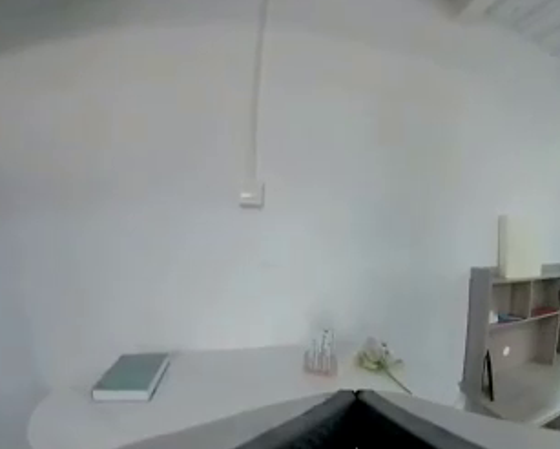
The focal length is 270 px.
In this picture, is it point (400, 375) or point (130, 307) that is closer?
point (400, 375)

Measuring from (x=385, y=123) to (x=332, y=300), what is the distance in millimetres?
812

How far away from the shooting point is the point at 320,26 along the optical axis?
1.146 metres

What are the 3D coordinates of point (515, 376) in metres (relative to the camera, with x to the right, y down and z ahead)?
(1.232, 0.822, 0.983)

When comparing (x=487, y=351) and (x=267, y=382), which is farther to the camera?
(x=487, y=351)

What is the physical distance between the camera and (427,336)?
1086 millimetres

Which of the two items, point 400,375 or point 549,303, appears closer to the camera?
point 400,375

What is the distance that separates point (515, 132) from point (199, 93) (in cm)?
169.9

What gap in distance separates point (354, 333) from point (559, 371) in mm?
1297

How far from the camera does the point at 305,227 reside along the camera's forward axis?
42.29 inches

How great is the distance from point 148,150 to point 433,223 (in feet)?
4.037

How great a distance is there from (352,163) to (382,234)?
0.325 metres

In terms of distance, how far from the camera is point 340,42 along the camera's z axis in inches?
45.23

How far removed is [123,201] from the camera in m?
1.034

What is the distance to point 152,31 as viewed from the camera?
109.0 centimetres

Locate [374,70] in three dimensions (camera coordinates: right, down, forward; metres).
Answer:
(0.403, -0.731, 1.157)

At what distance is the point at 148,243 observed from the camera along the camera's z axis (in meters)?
1.029

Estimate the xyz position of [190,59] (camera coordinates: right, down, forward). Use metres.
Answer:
(-0.390, -0.675, 1.089)

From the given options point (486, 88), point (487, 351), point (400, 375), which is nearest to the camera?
point (400, 375)

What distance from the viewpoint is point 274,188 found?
3.531ft

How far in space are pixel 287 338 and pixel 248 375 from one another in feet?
0.917

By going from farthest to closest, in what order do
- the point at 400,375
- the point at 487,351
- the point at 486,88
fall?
the point at 486,88
the point at 487,351
the point at 400,375

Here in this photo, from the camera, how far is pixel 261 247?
1.057m
